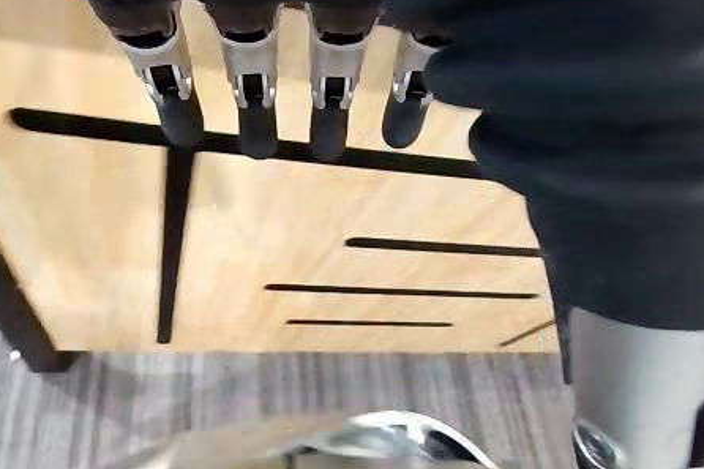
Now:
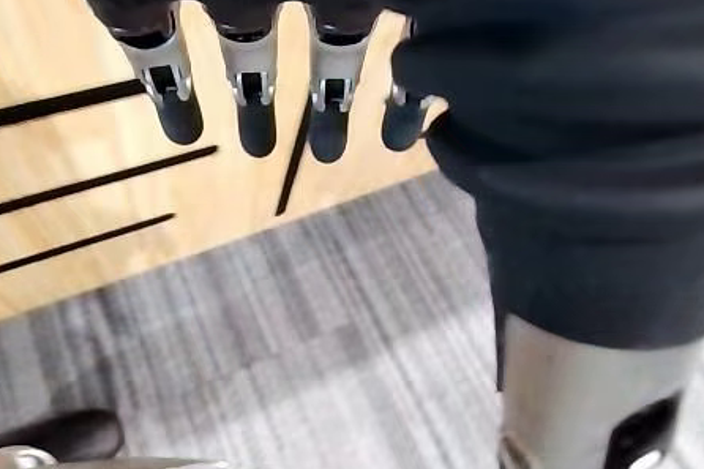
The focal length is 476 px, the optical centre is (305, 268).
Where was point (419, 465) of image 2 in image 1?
out of view
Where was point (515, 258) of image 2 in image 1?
on the gripper
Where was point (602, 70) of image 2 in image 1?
on the gripper
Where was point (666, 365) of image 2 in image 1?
on the gripper
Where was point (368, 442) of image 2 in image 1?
out of view
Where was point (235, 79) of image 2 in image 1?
on the gripper
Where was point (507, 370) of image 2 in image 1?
on the gripper
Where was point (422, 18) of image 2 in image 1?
on the gripper
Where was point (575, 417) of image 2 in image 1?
on the gripper
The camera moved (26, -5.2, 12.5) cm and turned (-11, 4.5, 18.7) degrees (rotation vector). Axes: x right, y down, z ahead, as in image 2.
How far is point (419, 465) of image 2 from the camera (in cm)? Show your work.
In image 1: out of view, so can't triangulate
Depth ≈ 65.7 cm
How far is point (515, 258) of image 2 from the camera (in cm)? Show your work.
In image 1: it moves with the camera, so can't triangulate
Depth ≈ 7.4 cm
